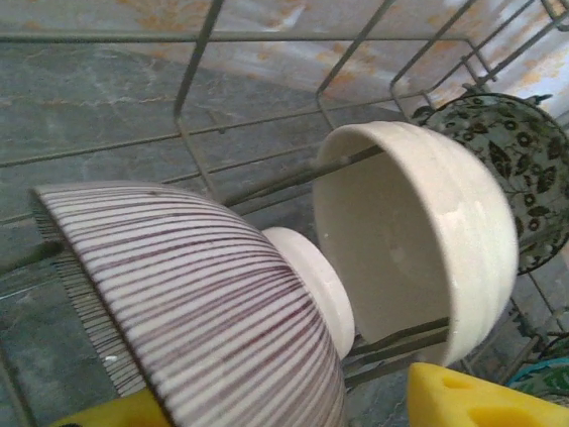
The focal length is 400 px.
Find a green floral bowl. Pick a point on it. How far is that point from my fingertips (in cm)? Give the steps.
Where the fingertips would meet: at (328, 382), depth ≈ 9.3 cm
Green floral bowl: at (514, 166), depth ≈ 27.8 cm
Forward = object depth - fingertip depth = 27.8 - 9.3 = 18.5 cm
Right of the fingertips ≈ 13.2 cm
Down from the fingertips ≈ -8.3 cm
Distance = √(forward² + right² + down²) = √(18.5² + 13.2² + (-8.3)²) = 24.2 cm
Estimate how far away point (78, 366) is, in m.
0.18
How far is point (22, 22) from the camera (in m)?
0.24
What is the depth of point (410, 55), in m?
0.34
